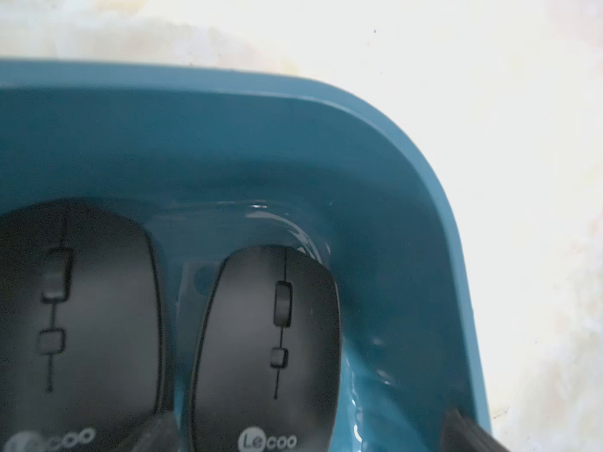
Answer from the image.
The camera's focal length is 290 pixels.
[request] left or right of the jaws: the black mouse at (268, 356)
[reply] left
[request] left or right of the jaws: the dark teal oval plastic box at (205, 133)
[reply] left
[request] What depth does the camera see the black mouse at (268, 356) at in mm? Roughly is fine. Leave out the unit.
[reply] 97
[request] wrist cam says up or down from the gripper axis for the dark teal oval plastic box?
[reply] up
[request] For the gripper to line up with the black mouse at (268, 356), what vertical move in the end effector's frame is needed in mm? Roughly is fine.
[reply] up by 16
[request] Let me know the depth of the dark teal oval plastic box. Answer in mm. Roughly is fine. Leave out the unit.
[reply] 80
